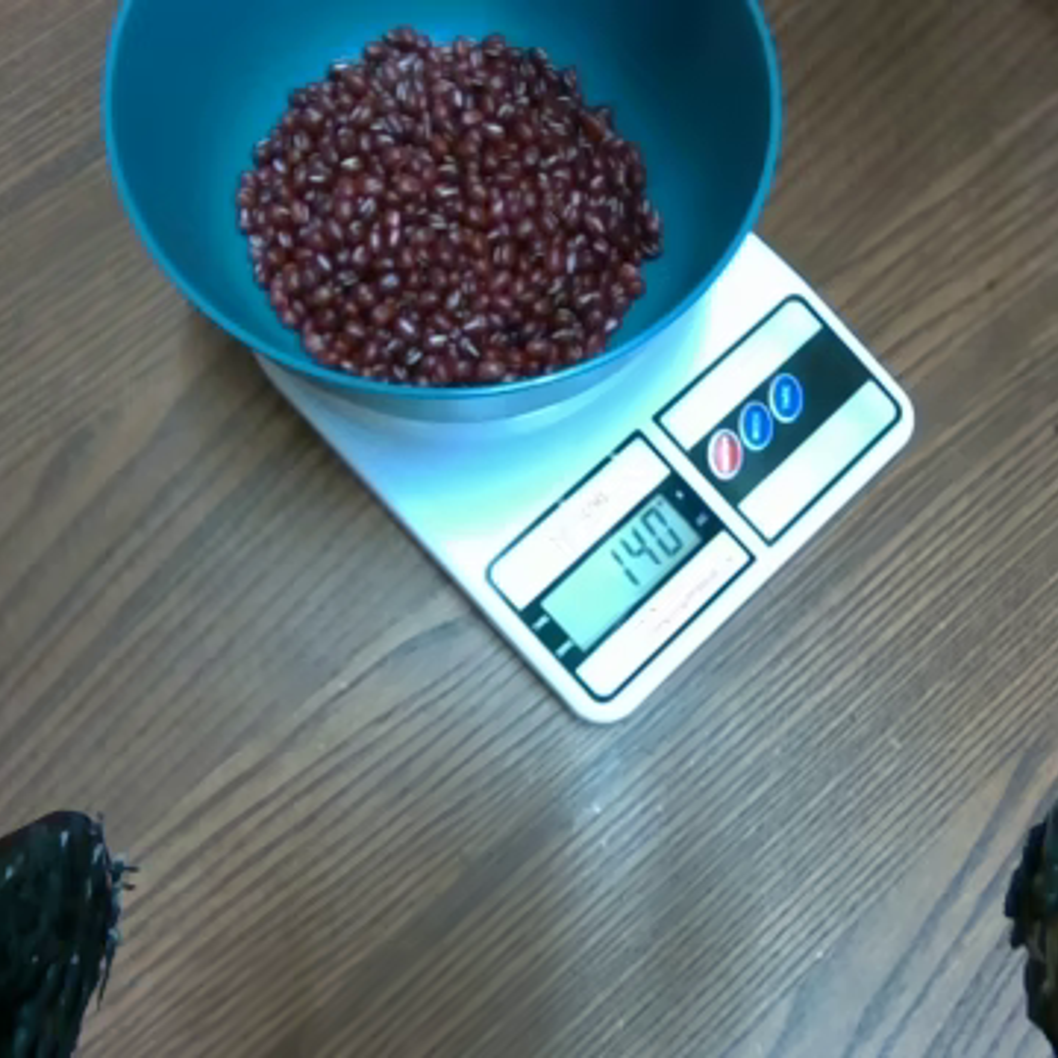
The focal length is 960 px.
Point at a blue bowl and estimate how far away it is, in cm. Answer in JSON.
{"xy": [207, 60], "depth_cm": 26.3}
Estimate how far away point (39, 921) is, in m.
0.084
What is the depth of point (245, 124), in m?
0.282
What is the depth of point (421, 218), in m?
0.275
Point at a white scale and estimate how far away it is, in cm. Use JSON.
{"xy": [612, 512], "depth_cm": 29.7}
